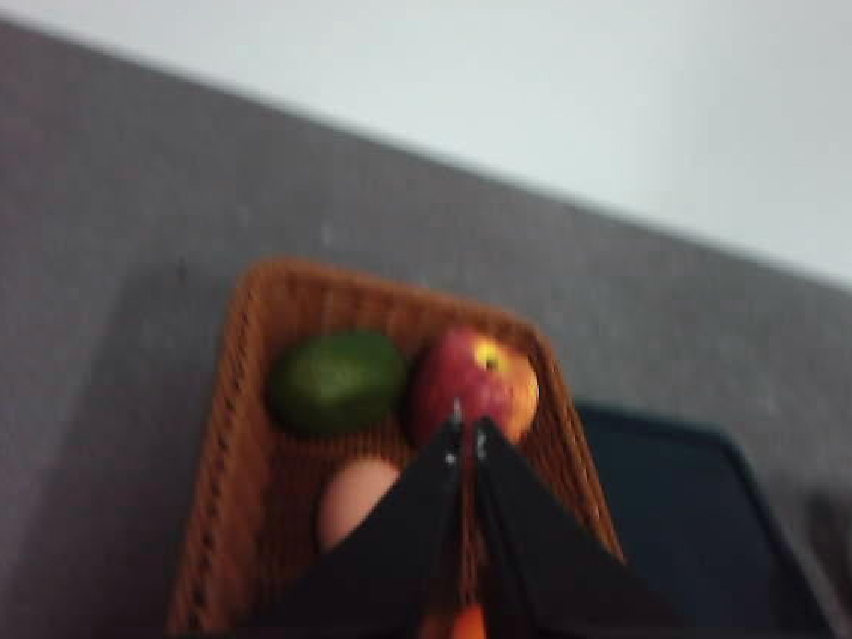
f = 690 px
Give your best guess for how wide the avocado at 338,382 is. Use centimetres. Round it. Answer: 5 centimetres
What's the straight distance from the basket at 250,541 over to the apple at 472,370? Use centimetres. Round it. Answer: 13 centimetres
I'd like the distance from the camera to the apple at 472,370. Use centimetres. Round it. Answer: 37 centimetres
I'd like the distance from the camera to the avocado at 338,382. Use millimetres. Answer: 349 millimetres
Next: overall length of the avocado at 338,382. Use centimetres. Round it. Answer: 7 centimetres
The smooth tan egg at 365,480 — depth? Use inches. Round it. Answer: 13 inches
